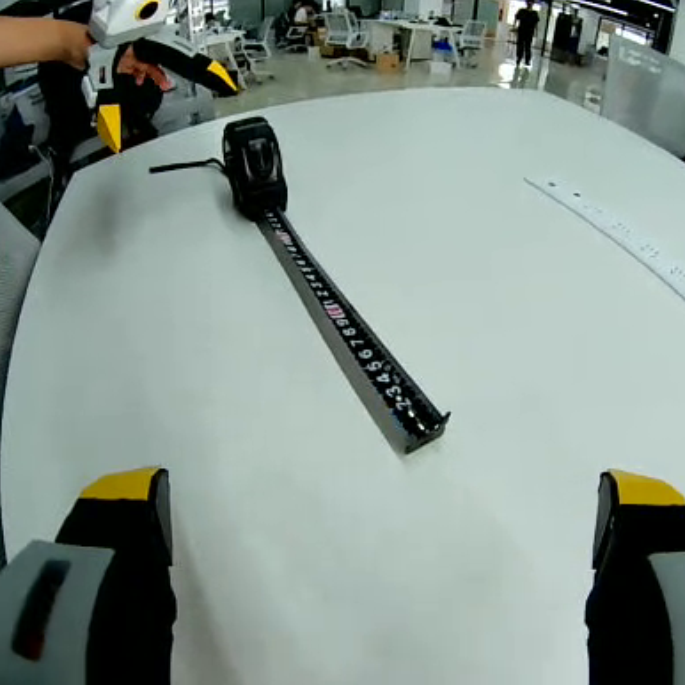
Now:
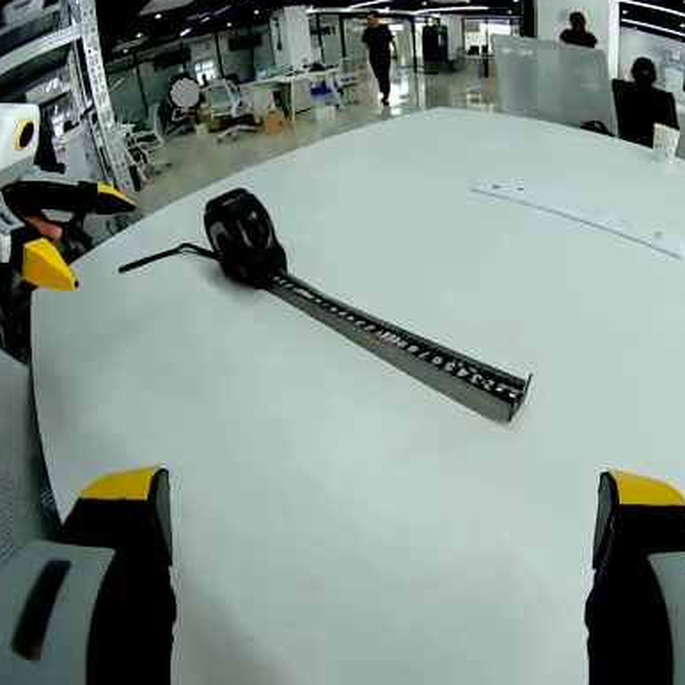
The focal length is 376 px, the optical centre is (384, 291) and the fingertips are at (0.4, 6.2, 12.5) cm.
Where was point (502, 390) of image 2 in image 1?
[413, 416]
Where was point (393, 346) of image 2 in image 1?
[331, 322]
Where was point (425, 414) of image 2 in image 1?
[334, 411]
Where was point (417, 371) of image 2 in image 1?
[342, 359]
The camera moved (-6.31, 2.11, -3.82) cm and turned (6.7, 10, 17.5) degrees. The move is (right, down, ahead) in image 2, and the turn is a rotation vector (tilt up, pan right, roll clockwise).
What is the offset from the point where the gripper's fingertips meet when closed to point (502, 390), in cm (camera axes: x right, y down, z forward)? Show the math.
In image 1: (413, 416)
Lens distortion: small
Corrected for the turn = (413, 416) rotated by (-6.7, -10, -17.5) degrees = (393, 460)
Parallax in x = 393 - 502 = -109 px
Pixels from centre = 393 - 384 = 9 px
Depth = (focal length × move right - pixels from centre × move ahead) / parallax = (376 × (-6.31) - 9 × (-3.82)) / (-109) = (-2372.56 - (-34.38)) / (-109) = -2338.18 / (-109) = 21.5 cm
Right of the camera ≈ 7.1 cm
Down from the camera ≈ 6.0 cm
Offset = (right, down, depth) - fingertips = (7.1, 6.0, 21.5) - (0.4, 6.2, 12.5) = (6.7, -0.2, 9.0) cm
Is that point where the fingertips would close? no
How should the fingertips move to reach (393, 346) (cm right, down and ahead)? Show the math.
In image 1: (331, 322)
Lens distortion: small
Corrected for the turn = (331, 322) rotated by (-6.7, -10, -17.5) degrees = (281, 394)
Parallax in x = 281 - 393 = -112 px
Pixels from centre = 281 - 384 = -103 px
Depth = (focal length × move right - pixels from centre × move ahead) / parallax = (376 × (-6.31) - (-103) × (-3.82)) / (-112) = (-2372.56 - 393.46) / (-112) = -2766.02 / (-112) = 24.7 cm
Right of the camera = (x - centre x) × depth / focal length = (393 - 384) × 24.7 / 376 = 0.6 cm
Down from the camera = (y - centre y) × depth / focal length = (346 - 291) × 24.7 / 376 = 3.6 cm
Offset = (right, down, depth) - fingertips = (0.6, 3.6, 24.7) - (0.4, 6.2, 12.5) = (0.2, -2.6, 12.2) cm
Is that point where the fingertips would close? no
